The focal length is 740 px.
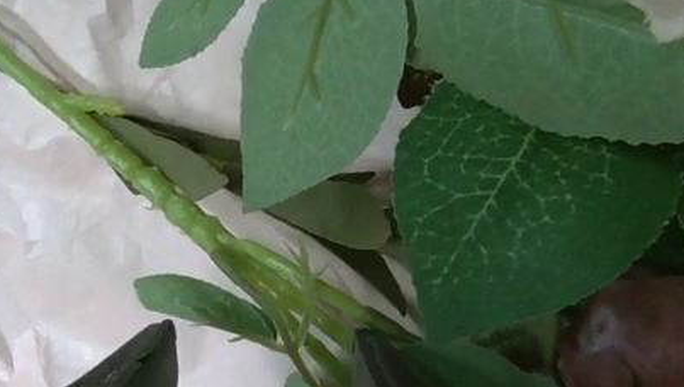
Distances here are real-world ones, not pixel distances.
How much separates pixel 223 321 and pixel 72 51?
7.4 centimetres

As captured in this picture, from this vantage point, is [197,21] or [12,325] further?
[12,325]

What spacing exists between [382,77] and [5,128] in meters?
0.119

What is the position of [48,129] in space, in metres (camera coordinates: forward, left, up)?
(0.181, 0.074, 0.016)

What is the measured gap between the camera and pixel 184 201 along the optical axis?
0.165 m

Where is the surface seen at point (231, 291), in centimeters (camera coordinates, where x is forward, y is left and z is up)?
(17.3, 2.7, -2.3)

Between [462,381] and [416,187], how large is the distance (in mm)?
44

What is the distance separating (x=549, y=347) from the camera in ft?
0.406

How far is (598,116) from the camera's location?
0.303 feet

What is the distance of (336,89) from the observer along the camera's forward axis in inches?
4.42

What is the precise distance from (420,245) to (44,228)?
132 millimetres

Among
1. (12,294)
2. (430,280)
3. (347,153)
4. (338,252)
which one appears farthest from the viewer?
(12,294)

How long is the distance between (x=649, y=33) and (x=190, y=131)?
0.340 feet

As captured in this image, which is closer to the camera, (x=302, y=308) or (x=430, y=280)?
(x=430, y=280)

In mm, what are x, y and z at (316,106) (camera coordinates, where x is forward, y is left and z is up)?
(114, 4, 13)

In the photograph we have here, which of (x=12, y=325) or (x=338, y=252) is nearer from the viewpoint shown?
(x=338, y=252)

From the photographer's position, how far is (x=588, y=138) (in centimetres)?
9.2

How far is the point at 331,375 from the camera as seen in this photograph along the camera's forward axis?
6.12 inches

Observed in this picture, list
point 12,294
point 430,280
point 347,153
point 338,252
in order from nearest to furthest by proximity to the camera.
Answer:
point 430,280
point 347,153
point 338,252
point 12,294

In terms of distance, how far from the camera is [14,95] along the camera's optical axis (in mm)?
181

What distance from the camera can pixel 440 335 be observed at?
0.281 feet

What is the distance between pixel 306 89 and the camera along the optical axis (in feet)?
0.379
